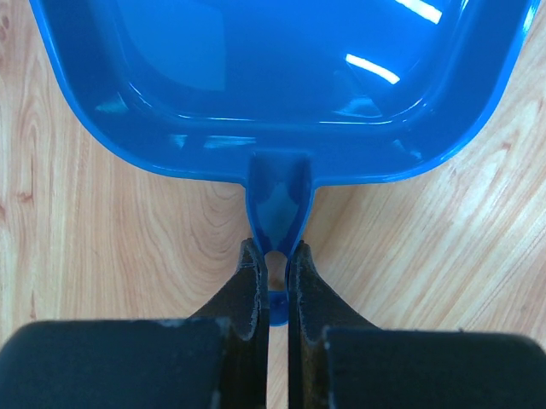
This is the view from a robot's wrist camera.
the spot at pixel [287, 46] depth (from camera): 121 mm
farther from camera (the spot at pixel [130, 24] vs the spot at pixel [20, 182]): The spot at pixel [20, 182]
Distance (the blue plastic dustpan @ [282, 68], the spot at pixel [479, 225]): 89 mm
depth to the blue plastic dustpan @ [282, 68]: 124 mm
